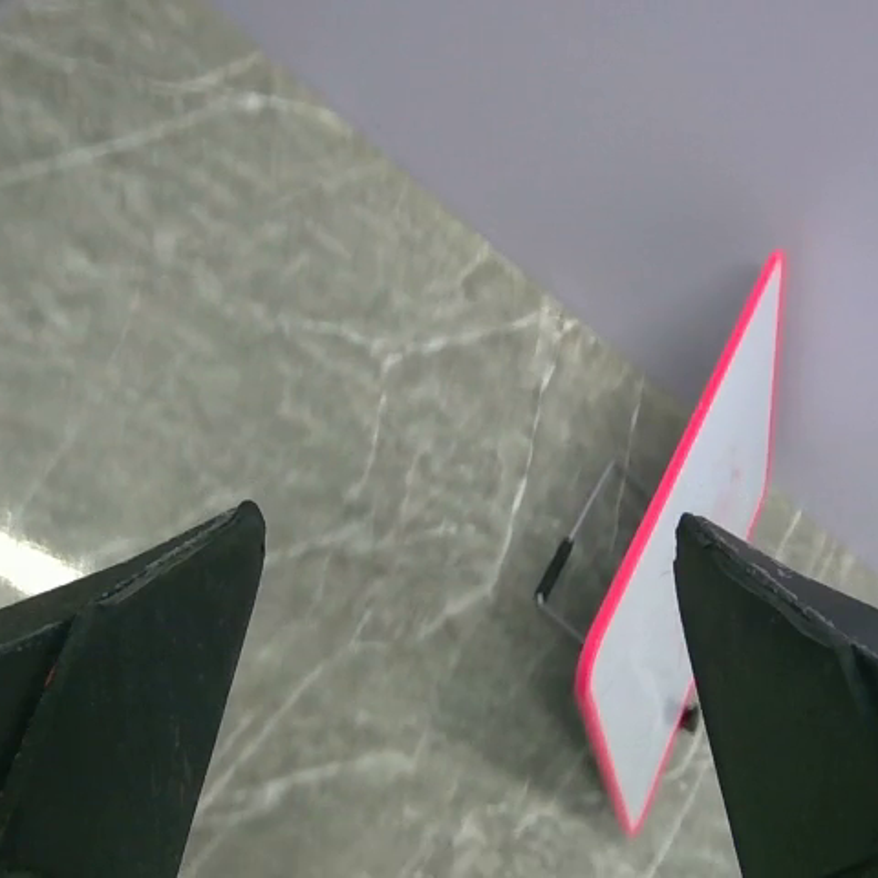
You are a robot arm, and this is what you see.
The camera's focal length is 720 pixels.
Is the whiteboard at (633,681) left or right of the gripper, and by how much?
right by 8.3 centimeters

From the fingertips, how far forward (along the gripper axis) is the whiteboard at (633,681)?
about 7.3 centimeters

